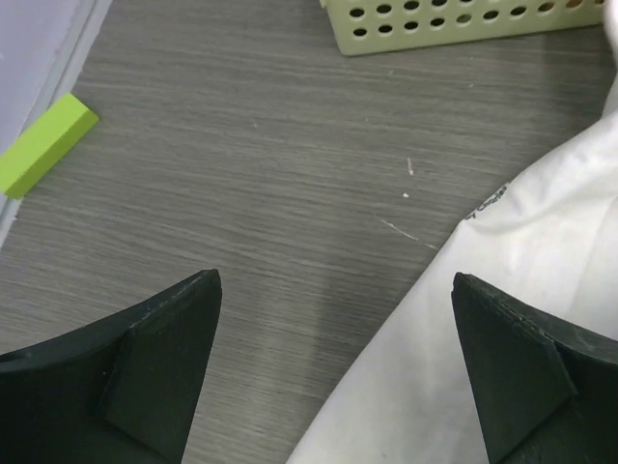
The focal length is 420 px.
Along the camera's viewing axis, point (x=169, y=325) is 4.3 in out.
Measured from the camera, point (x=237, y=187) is 10.0 in away.
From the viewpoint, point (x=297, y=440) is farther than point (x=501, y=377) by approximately 4.0 in.
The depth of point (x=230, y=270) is 9.4 in.
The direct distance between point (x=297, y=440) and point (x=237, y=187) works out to 5.6 in.
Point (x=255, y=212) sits 9.7 in from the camera.
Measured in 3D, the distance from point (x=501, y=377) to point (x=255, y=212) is 6.8 in.
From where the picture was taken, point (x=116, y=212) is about 10.5 in away.
